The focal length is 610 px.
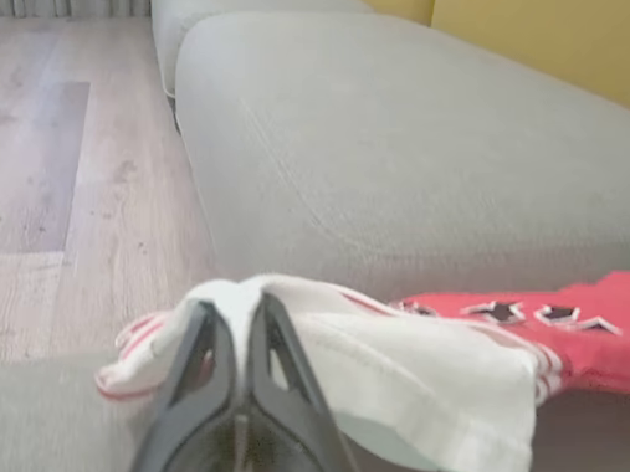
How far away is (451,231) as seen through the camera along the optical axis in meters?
0.534

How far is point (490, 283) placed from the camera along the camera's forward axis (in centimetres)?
53.6

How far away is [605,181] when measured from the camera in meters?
0.620

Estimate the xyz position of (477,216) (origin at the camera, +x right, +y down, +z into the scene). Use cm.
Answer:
(13.9, -1.6, 54.9)

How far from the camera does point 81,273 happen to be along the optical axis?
1017 mm

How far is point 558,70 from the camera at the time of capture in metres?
1.119

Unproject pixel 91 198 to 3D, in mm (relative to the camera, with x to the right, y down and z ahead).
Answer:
(-482, -83, 1274)

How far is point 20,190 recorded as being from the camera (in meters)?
1.277

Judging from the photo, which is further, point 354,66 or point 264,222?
point 354,66

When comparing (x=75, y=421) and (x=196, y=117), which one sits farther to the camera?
(x=196, y=117)

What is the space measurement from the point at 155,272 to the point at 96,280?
4.05 inches

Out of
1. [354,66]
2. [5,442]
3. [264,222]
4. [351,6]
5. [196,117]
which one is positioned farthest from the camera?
[351,6]

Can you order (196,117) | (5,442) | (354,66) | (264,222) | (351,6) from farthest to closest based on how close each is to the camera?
(351,6) > (196,117) > (354,66) > (264,222) > (5,442)

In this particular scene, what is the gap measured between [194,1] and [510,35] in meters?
0.822

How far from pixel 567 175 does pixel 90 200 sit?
3.171 feet

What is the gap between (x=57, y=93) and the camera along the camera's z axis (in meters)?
1.923

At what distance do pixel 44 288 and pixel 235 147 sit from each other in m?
0.440

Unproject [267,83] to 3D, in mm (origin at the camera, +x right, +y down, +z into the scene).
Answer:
(-68, -215, 871)

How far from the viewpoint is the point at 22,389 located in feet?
0.915

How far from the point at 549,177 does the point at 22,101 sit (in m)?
1.699

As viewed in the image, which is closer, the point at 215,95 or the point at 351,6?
the point at 215,95

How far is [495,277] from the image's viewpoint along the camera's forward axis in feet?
1.757

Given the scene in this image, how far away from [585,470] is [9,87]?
2.103m
